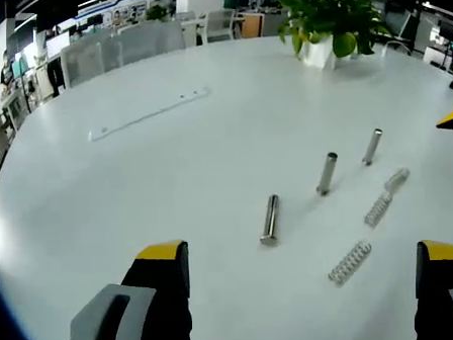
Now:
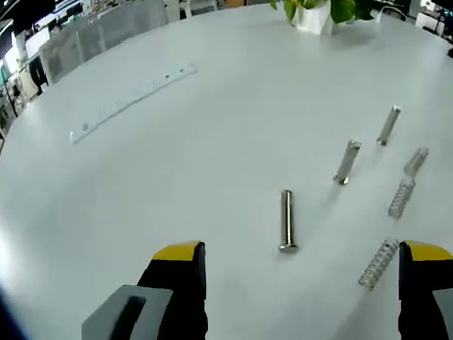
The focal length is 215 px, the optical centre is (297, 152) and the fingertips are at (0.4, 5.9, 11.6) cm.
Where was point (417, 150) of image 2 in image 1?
[398, 170]
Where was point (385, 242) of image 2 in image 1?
[358, 245]
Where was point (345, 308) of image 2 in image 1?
[317, 299]
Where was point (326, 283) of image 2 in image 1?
[299, 275]
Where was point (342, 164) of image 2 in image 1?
[323, 175]
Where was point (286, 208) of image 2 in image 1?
[271, 209]
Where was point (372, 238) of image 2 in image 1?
[346, 241]
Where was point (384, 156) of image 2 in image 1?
[367, 174]
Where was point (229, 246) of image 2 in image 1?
[215, 241]
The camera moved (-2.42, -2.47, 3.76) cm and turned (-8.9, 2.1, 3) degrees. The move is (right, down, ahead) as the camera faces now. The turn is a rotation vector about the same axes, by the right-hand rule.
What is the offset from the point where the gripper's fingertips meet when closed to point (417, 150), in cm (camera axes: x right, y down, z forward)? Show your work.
Match in image 1: (398, 170)
Lens distortion: too large to triangulate
Depth ≈ 28.0 cm
Right of the camera ≈ 17.5 cm
Down from the camera ≈ -0.4 cm
Offset = (right, down, depth) − fingertips = (17.5, -0.4, 28.0) − (0.4, 5.9, 11.6) = (17.1, -6.3, 16.4) cm
Is that point where the fingertips would close? no
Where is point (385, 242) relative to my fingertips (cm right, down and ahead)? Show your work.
Match in image 1: (358, 245)
Lens distortion: large, but it mostly cancels out here
With the camera's turn undone = (358, 245) rotated by (8.9, -2.1, -3) degrees = (350, 204)
Shift in y = 204 − 242 = -38 px
Pixels from centre = 204 − 152 = 52 px
Depth = (focal length × move down − pixels from centre × move ahead) ÷ shift = (215 × (-2.47) − 52 × 3.76) ÷ (-38) = (-531.05 − 195.52) ÷ (-38) = -726.57 ÷ (-38) = 19.1 cm
Right of the camera ≈ 9.0 cm
Down from the camera ≈ 9.1 cm
Offset = (right, down, depth) − fingertips = (9.0, 9.1, 19.1) − (0.4, 5.9, 11.6) = (8.6, 3.2, 7.5) cm
Is that point where the fingertips would close? no
